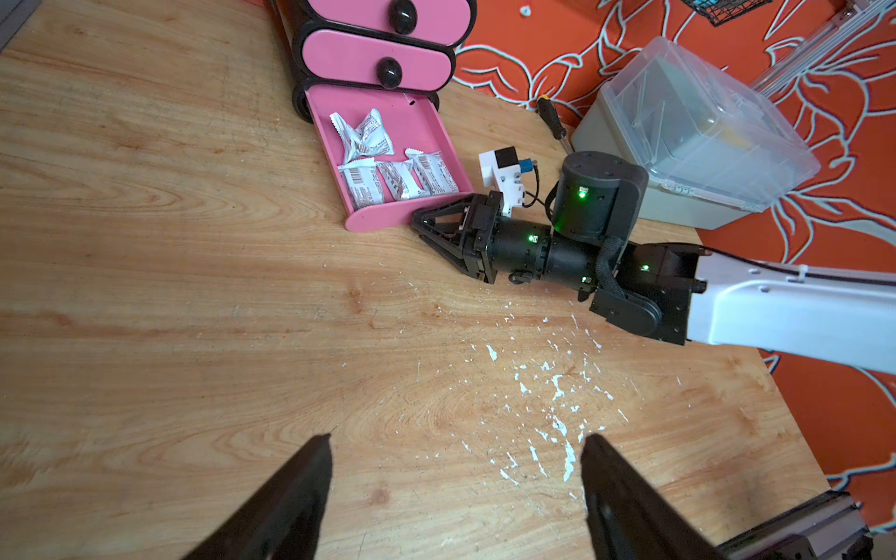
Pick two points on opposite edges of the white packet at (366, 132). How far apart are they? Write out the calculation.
Real size ≈ 5.8 cm
Opposite edges: (340, 138), (385, 129)
Size in the image = √((385 − 340)² + (138 − 129)²) = 46 px
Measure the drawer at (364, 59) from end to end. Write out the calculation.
Real size ≈ 19.2 cm
Opposite edges: (293, 48), (452, 74)
Size in the image = √((452 − 293)² + (74 − 48)²) = 161 px
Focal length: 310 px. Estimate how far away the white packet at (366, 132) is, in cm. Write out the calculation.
Distance = focal length × real size ÷ size in the image = 310 × 5.8 ÷ 46 = 39.1 cm
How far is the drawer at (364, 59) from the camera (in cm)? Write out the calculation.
Distance = focal length × real size ÷ size in the image = 310 × 19.2 ÷ 161 = 37.0 cm
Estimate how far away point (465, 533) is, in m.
0.277
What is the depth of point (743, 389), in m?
0.545
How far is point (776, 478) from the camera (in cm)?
48.0
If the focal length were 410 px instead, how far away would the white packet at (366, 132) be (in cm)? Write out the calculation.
Distance = focal length × real size ÷ size in the image = 410 × 5.8 ÷ 46 = 51.7 cm
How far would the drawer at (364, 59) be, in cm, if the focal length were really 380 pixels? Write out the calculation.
Distance = focal length × real size ÷ size in the image = 380 × 19.2 ÷ 161 = 45.3 cm
